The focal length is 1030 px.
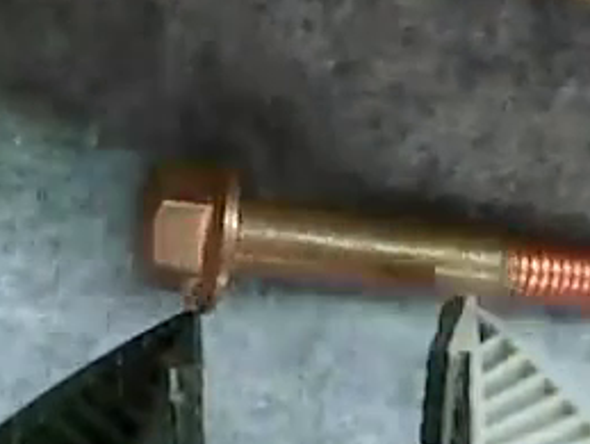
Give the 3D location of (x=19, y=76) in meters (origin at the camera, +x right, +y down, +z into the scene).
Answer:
(-0.031, -0.017, 0.115)

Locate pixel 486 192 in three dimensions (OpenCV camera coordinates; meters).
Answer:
(0.024, -0.004, 0.131)

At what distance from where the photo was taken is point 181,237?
12.2cm

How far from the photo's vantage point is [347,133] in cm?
12.5

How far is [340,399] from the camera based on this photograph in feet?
0.444

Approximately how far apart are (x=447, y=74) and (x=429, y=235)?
20mm

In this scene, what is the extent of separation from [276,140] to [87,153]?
0.074 ft

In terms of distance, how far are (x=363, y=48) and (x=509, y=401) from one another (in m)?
0.043

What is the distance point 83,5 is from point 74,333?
0.040 meters

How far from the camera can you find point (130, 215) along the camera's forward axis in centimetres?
12.3

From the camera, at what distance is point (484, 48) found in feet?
0.410

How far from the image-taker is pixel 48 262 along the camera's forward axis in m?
0.122

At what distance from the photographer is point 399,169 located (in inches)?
5.02

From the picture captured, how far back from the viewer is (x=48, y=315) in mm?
124

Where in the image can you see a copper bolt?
(402, 251)
